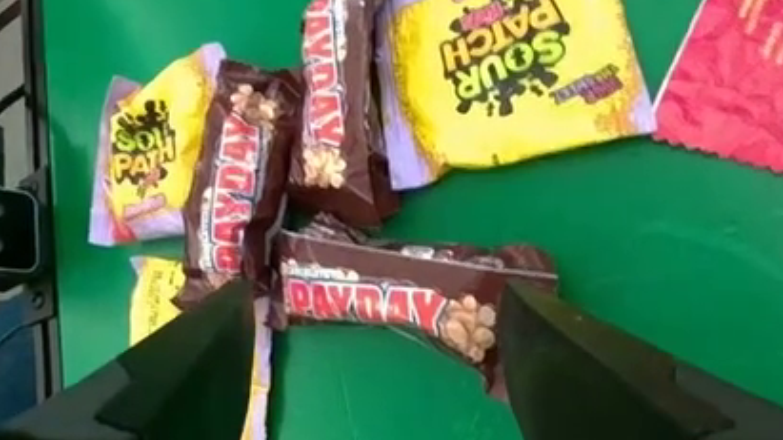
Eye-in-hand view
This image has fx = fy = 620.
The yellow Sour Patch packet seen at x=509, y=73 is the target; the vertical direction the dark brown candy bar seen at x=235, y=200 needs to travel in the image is up.
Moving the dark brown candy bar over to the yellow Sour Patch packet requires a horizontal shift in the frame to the right.
